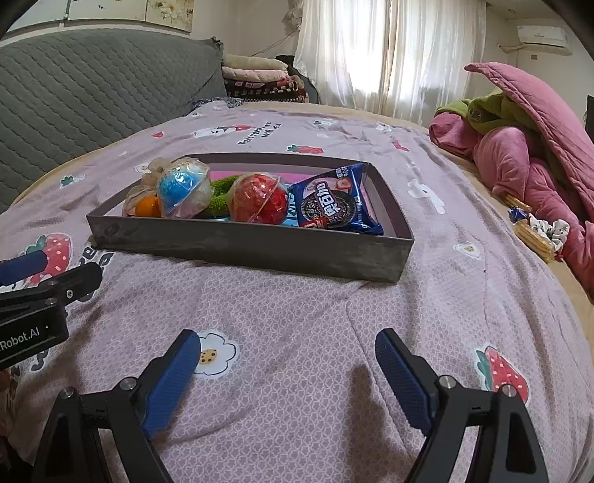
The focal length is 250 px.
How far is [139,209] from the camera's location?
7.89 inches

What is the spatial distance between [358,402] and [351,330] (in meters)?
0.047

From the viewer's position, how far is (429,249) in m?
0.222

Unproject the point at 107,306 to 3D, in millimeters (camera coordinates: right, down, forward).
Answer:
(-145, 46, 141)

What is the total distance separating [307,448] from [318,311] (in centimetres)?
8.6

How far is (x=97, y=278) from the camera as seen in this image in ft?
0.399

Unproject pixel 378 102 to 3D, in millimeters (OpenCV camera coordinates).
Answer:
(922, -1596, 2347)

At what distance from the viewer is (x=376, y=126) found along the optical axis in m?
0.792

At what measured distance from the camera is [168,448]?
0.073m

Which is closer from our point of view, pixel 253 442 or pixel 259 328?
pixel 253 442

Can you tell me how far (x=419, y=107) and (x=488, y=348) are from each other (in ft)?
9.924

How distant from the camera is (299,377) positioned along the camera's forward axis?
0.115m

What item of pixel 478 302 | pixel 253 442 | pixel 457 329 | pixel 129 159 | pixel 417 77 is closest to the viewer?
pixel 253 442

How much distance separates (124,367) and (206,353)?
56mm

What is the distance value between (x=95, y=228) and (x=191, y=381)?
191 millimetres

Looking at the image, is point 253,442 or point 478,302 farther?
point 478,302

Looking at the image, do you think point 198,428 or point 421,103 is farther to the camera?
point 421,103

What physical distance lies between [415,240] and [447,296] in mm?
75

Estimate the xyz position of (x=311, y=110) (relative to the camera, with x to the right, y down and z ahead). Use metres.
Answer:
(0.082, -0.694, 1.163)

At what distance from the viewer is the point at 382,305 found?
0.518 feet

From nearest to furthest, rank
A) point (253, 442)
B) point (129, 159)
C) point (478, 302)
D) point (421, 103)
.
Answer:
point (253, 442) < point (478, 302) < point (129, 159) < point (421, 103)

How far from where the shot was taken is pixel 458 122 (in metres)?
0.730

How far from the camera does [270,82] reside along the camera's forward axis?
163.5cm
